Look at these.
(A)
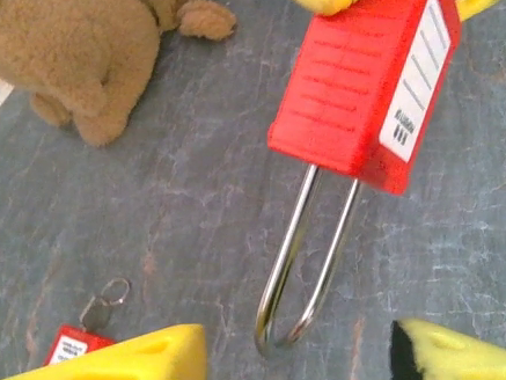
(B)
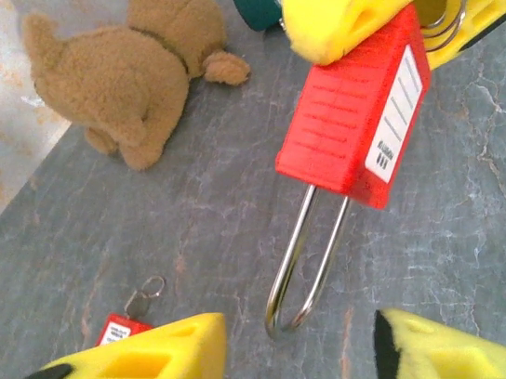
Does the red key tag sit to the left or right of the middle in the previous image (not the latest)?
Left

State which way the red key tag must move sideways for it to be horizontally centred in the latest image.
Right

